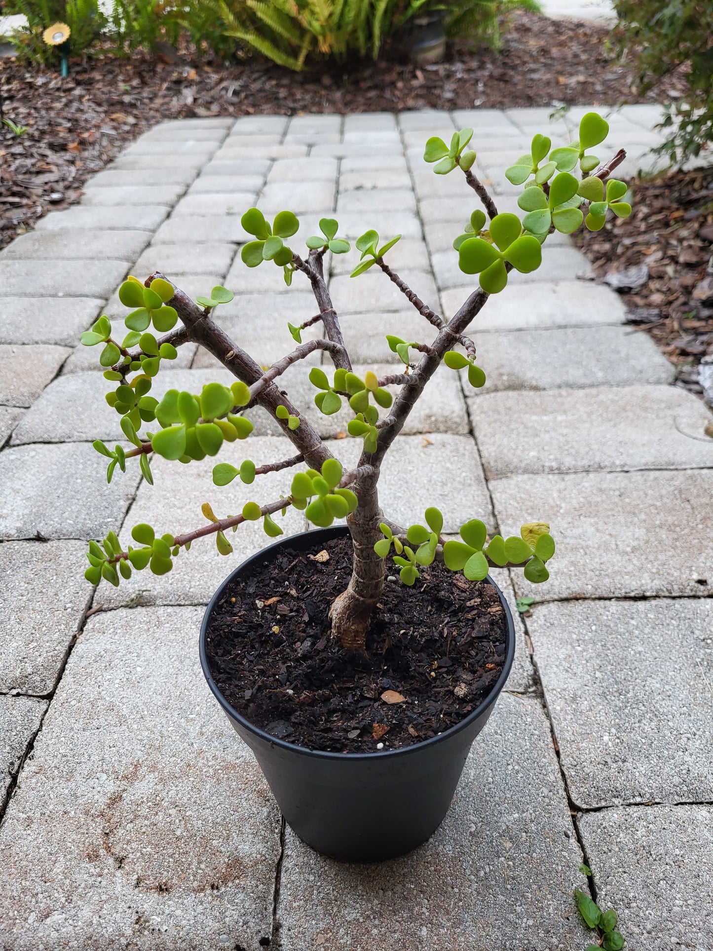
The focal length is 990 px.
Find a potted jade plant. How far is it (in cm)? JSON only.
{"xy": [367, 587], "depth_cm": 52.8}
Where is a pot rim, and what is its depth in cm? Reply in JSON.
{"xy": [330, 753], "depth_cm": 47.5}
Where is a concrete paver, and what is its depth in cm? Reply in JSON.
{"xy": [570, 358], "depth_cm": 99.9}
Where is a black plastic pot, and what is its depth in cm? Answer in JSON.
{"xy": [359, 780], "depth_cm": 48.9}
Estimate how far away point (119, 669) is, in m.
0.668
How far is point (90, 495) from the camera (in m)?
0.821
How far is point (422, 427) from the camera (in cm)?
90.8
